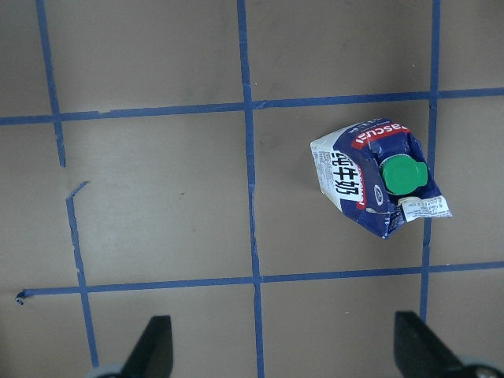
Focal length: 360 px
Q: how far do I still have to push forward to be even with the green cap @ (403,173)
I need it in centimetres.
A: Approximately 13.6 cm
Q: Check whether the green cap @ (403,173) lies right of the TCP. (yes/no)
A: Yes
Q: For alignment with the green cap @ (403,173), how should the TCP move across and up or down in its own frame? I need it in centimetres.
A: 10.7 cm right; 5.9 cm up
